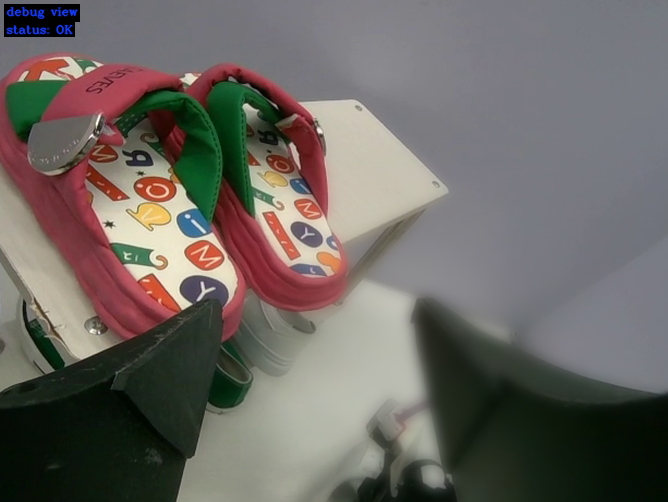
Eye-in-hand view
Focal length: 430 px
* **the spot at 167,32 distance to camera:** 57.2 centimetres
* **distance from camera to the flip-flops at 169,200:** 26.6 centimetres
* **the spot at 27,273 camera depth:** 23.0 centimetres
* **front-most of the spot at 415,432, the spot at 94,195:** The spot at 94,195
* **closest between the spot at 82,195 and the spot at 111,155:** The spot at 82,195
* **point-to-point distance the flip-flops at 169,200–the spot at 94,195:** 4.2 centimetres
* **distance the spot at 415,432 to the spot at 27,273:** 34.2 centimetres
